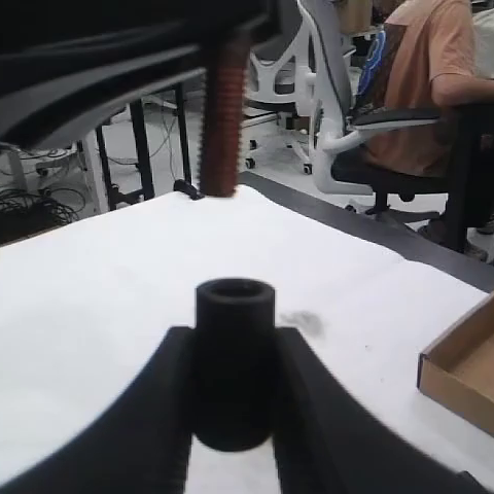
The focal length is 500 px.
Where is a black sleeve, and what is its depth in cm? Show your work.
Pixel: (234, 307)
Opposite edges: (235, 278), (235, 451)
Apparent span = 451 - 278 = 173 px
Actual span: about 3.7 cm
Depth = focal length * actual span / apparent span = 500 * 3.7 / 173 = 10.7 cm
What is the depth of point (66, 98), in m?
0.110
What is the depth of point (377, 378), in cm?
48.1
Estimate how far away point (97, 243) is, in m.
0.739
